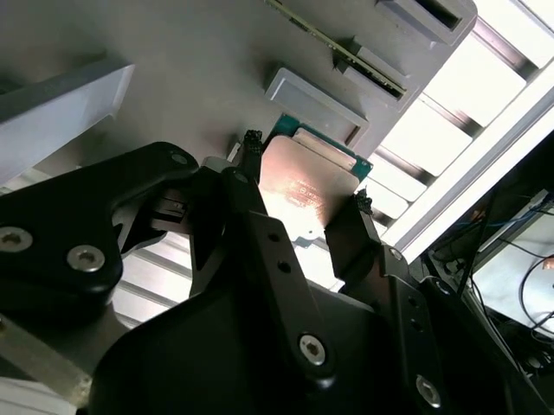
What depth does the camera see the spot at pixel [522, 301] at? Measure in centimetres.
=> 129.5
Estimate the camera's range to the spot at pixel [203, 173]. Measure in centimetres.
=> 11.1
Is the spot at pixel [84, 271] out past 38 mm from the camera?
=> yes
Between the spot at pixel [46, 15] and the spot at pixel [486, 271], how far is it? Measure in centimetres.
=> 138.8
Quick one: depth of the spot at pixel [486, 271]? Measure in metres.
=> 1.208
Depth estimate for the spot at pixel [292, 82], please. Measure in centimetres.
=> 17.6
